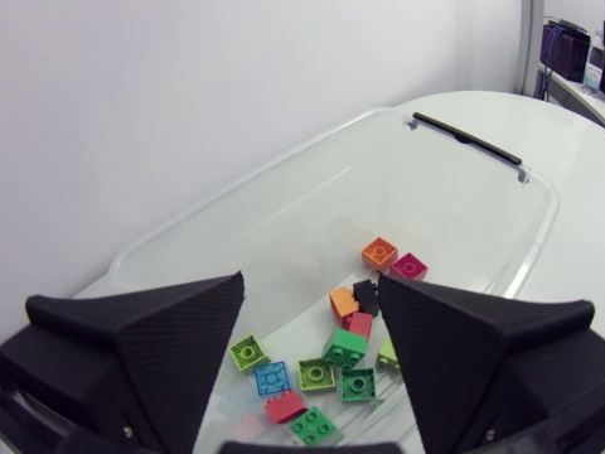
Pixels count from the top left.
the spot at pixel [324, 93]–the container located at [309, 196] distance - 34.9 cm
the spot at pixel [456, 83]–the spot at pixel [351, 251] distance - 79.3 cm
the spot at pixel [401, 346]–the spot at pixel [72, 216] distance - 46.7 cm
